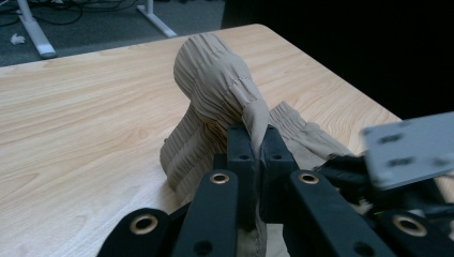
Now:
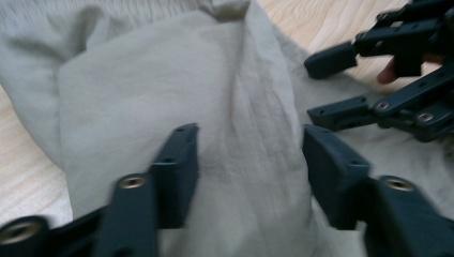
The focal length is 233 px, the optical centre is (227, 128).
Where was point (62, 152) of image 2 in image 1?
hidden
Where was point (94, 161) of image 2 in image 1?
hidden
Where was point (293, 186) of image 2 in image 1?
out of view
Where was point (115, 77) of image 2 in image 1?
hidden
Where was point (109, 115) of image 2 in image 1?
hidden
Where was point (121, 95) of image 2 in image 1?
hidden
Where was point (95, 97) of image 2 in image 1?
hidden
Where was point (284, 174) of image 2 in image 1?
out of view
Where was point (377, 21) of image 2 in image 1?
moved
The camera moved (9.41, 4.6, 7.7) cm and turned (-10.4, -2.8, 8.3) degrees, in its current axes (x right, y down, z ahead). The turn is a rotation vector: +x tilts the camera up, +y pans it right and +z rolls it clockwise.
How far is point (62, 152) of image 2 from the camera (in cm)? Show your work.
In image 1: hidden, so can't triangulate
Depth by eye ≈ 14.0 cm
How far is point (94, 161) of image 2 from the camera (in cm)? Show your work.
In image 1: hidden, so can't triangulate
Depth by eye ≈ 13.8 cm
